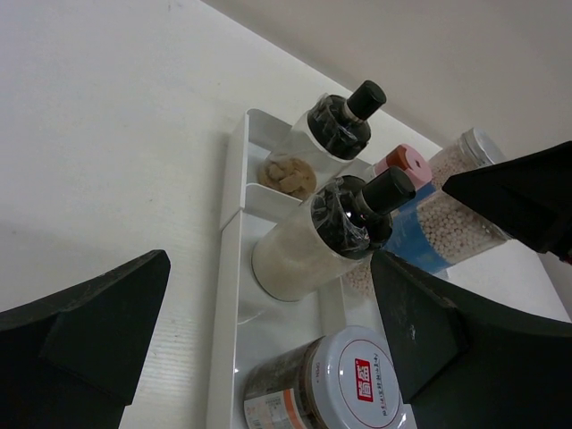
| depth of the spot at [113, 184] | 11 inches |
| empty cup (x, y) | can't see any empty cup |
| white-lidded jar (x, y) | [345, 380] |
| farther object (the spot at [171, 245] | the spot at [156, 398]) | the spot at [171, 245] |
